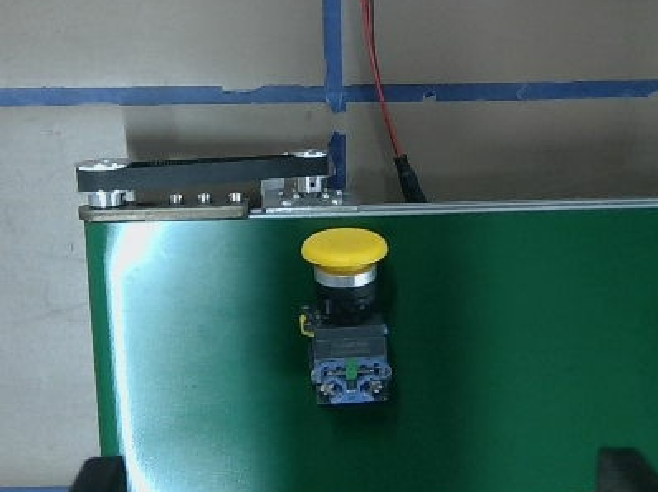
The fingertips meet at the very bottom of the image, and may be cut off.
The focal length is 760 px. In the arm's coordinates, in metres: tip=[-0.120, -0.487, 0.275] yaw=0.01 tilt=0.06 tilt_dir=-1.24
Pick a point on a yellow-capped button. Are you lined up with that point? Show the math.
Yellow-capped button: pixel (341, 250)
Spot straight below the gripper: (313, 246)
Offset right in the image ≈ 0.013 m
Offset up in the image ≈ 0.000 m
Image right, in the arm's axes = (cos(yaw), sin(yaw)) = (cos(0.01), sin(0.01)) = (1.000, 0.010)
Image up, in the arm's axes = (-sin(yaw), cos(yaw)) = (-0.010, 1.000)
Move = offset right × image right + offset up × image up = 0.013 × (1.000, 0.010) + 0.000 × (-0.010, 1.000) = (0.013, 0.000) m
Target = tip + move = (-0.120, -0.487) + (0.013, 0.000) = (-0.107, -0.487) m
Length of the move = √(0.013² + 0.000²) = 0.013 m
Lined up (within 0.02 m)? 0.013 < 0.02, so yes
